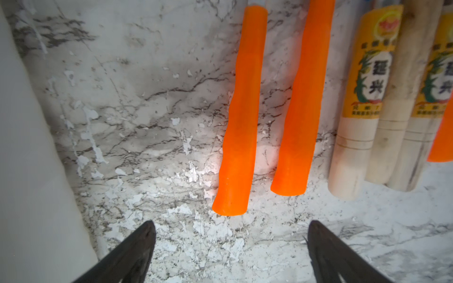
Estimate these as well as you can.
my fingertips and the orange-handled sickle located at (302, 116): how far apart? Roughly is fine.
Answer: 0.09 m
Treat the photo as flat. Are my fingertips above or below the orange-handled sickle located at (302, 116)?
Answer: below
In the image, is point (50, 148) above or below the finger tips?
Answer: above
